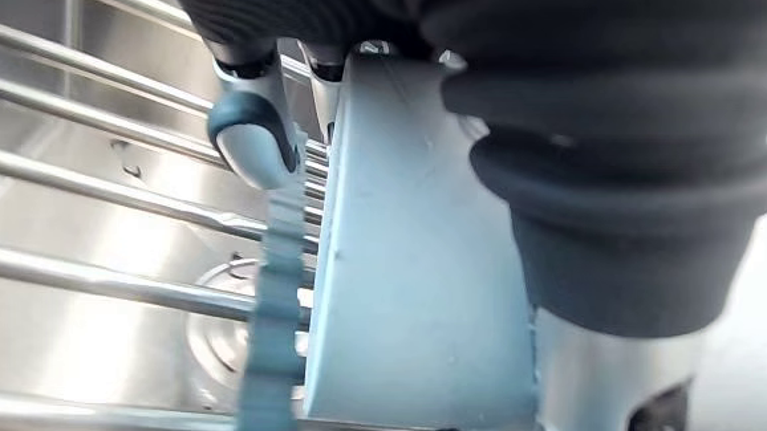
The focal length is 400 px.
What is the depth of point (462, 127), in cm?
8.8
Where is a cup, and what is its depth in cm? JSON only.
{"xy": [417, 268], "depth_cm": 8.3}
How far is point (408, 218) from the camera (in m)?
0.09
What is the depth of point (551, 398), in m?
0.07
